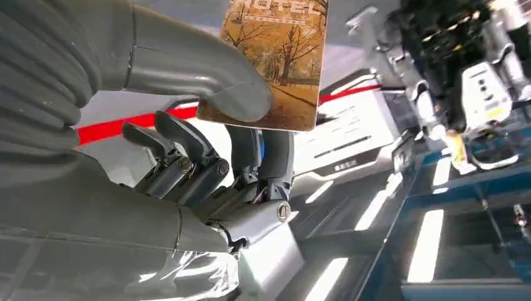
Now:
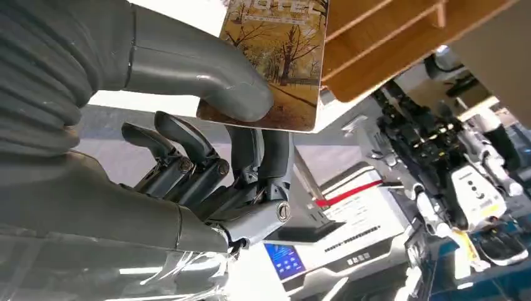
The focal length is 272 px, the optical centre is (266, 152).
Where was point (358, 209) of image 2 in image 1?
[352, 118]
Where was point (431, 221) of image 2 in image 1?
[427, 122]
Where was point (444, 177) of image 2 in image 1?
[454, 75]
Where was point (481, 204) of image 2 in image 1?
[486, 106]
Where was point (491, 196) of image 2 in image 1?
[499, 98]
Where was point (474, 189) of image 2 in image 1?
[483, 89]
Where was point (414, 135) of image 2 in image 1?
[431, 24]
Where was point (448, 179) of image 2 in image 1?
[458, 76]
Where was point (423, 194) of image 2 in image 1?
[426, 93]
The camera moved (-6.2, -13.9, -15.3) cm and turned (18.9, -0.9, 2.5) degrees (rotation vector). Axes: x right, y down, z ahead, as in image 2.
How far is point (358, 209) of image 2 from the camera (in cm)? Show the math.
Match in image 1: (352, 118)
Lens distortion: small
Without the rotation = (352, 118) rotated by (-18.9, 0.9, -2.5) degrees = (358, 205)
Parallax in y = 205 - 209 = -4 px, too small to triangulate
Depth: about 760.2 cm
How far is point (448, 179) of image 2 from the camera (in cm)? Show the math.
Match in image 1: (458, 76)
Lens distortion: small
Without the rotation = (458, 76) rotated by (-18.9, 0.9, -2.5) degrees = (455, 159)
Parallax in y = 159 - 179 = -20 px
Pixels from centre = 159 - 152 = 7 px
Depth = (focal length * move down - pixels from centre * move ahead) / parallax = (272 * (-13.9) - 7 * (-15.3)) / (-20) = (-3780.8 - (-107.1)) / (-20) = -3673.7 / (-20) = 183.7 cm
